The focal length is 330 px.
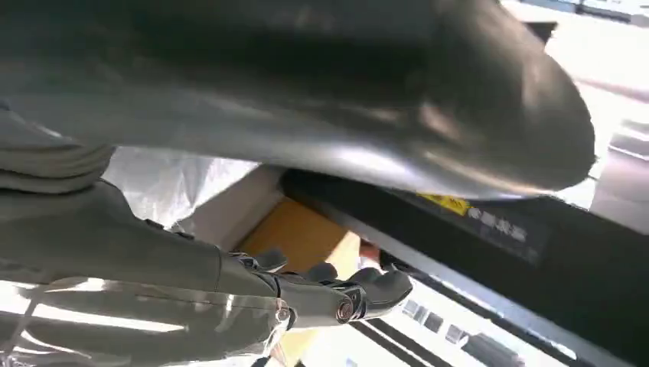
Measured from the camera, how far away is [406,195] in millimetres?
447

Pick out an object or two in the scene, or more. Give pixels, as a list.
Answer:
- parcel (171,184)

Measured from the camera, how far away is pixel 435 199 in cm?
44.0
